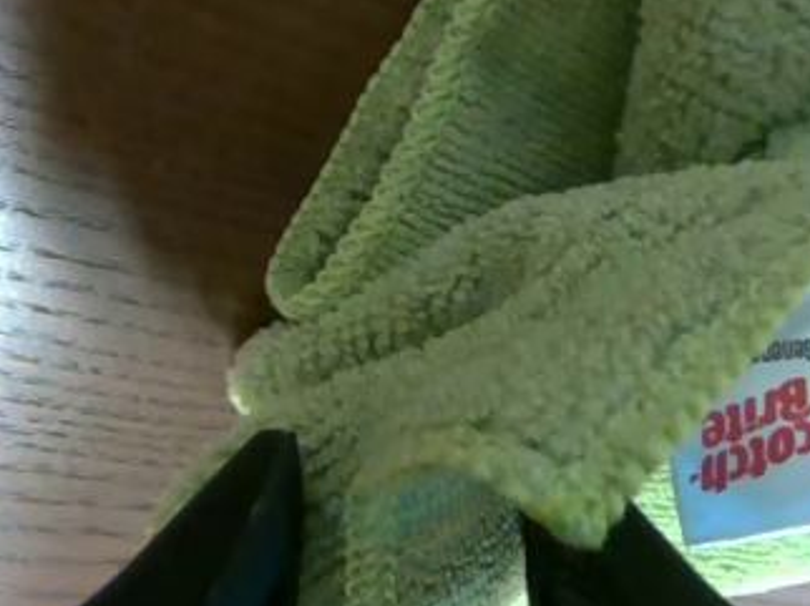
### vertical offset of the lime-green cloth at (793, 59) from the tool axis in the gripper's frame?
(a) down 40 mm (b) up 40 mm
b

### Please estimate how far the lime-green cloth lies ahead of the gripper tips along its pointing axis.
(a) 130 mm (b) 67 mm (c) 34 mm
c

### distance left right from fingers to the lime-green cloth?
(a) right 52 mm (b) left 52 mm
a

